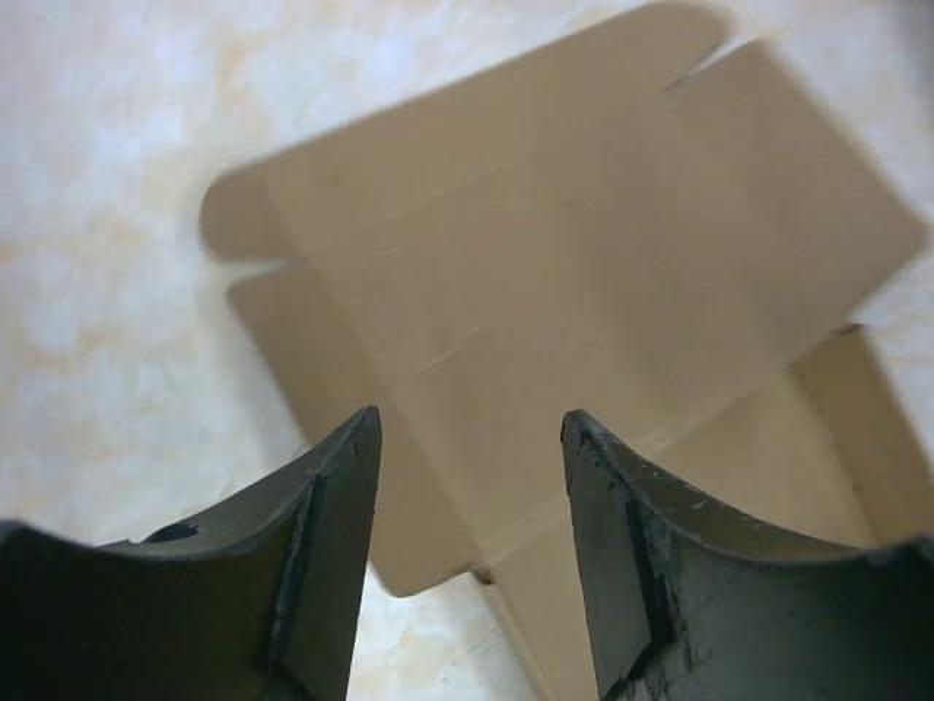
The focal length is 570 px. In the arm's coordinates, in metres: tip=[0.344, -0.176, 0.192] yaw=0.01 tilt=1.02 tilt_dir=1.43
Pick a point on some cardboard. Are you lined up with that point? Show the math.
Cardboard: at (615, 232)
Where the gripper would land if lowered straight down: (408, 425)
Error right in the picture ≈ 0.100 m
Error up in the picture ≈ 0.100 m
Picture right, in the arm's axes = (cos(yaw), sin(yaw)) = (cos(0.01), sin(0.01)) = (1.000, 0.010)
Picture up, in the arm's axes = (-sin(yaw), cos(yaw)) = (-0.010, 1.000)
Move = error right · picture right + error up · picture up = 0.100 · (1.000, 0.010) + 0.100 · (-0.010, 1.000) = (0.099, 0.101) m
Goal = tip + move = (0.344, -0.176) + (0.099, 0.101) = (0.443, -0.075) m
Length of the move = √(0.099² + 0.101²) = 0.141 m
Lined up (within 0.02 m)? 0.141 ≥ 0.02, so no
